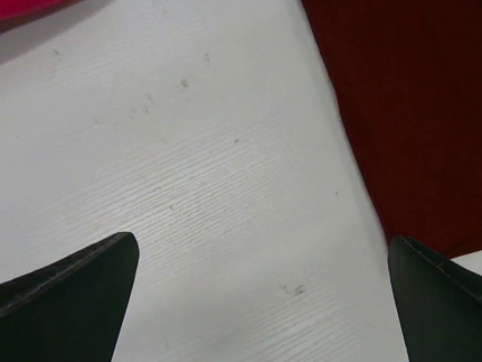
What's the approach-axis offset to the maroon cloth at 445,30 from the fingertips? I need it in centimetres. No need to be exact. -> In the gripper's forward direction, the gap from the tips to the maroon cloth at 445,30 measures 29 cm.
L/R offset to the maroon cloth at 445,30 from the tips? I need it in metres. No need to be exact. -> Taken left-right from the claw, the maroon cloth at 445,30 is located 0.16 m to the right.
